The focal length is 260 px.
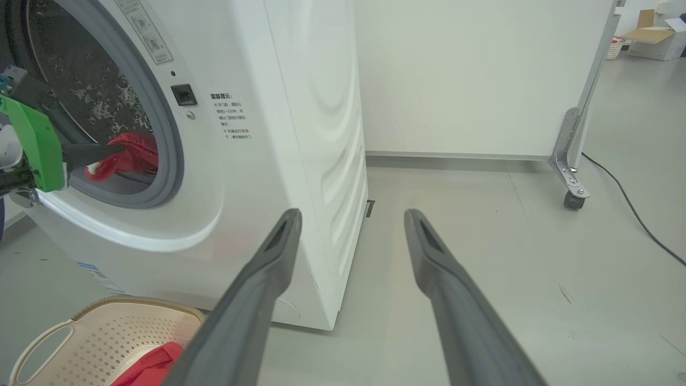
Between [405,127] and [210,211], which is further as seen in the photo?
[405,127]

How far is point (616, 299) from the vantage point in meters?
0.48

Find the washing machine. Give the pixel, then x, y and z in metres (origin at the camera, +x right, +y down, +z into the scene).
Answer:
[300,107], at (-0.046, -0.098, 0.305)

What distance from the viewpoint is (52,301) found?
62.5 cm

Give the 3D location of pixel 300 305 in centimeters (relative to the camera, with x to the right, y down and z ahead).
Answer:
(-6.6, 19.1, 43.8)

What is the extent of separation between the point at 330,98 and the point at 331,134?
55 millimetres

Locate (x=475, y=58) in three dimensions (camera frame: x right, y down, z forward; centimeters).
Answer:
(34.6, -34.4, 66.6)

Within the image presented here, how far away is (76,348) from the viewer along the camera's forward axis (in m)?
0.42

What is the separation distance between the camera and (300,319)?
0.47 meters

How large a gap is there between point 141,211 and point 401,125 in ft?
2.32

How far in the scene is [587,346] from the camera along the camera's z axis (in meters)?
0.43

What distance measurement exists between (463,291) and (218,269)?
0.43m

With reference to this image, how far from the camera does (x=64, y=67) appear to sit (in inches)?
16.23

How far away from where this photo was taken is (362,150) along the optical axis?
0.71m

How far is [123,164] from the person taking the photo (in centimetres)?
41.3

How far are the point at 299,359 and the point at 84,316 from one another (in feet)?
1.25

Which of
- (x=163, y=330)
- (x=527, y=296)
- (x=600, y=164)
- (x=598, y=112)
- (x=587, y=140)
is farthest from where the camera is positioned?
(x=598, y=112)

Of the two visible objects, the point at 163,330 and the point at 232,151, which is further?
the point at 163,330
